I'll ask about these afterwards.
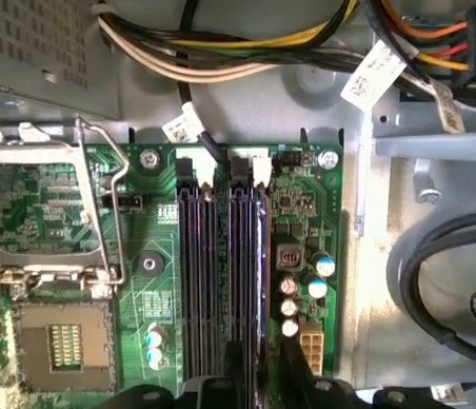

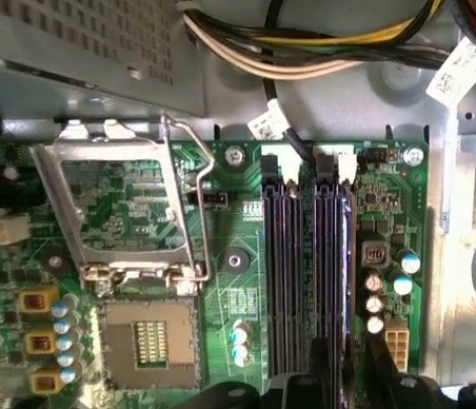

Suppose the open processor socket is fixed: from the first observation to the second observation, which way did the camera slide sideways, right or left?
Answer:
Left.
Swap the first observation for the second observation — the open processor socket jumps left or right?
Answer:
Right.
